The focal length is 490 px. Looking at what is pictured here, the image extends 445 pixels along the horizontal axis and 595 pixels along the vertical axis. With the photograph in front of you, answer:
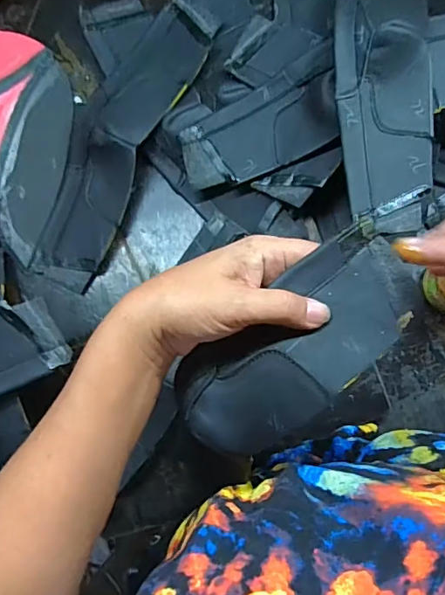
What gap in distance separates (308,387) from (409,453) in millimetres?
179

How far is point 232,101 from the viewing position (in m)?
0.532

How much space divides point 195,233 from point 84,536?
34.4 cm

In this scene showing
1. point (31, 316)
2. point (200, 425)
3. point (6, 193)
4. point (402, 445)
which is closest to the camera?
point (200, 425)

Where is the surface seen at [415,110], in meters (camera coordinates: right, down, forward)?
(0.175, -0.166, 0.449)

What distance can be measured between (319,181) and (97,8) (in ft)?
1.055

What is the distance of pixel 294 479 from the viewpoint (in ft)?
1.032

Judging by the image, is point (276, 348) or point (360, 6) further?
point (360, 6)

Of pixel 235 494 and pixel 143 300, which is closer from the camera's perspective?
pixel 143 300

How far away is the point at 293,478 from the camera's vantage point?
0.315 m

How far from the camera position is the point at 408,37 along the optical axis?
43.4cm

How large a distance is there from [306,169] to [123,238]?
21.6 cm

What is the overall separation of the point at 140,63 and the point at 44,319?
0.294 meters

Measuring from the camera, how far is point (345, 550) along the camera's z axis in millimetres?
244

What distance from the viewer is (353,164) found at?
0.456m

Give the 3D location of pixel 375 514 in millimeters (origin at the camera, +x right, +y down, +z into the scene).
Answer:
(87, 123, 263)

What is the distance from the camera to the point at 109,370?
298 millimetres

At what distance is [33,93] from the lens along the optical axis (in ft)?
1.901

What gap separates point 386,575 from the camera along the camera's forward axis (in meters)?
0.215

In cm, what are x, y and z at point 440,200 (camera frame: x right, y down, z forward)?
(23.8, -10.4, 53.0)

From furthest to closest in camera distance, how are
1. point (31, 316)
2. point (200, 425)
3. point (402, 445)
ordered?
point (31, 316), point (402, 445), point (200, 425)

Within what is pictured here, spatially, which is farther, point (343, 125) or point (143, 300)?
point (343, 125)

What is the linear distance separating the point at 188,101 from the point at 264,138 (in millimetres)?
93
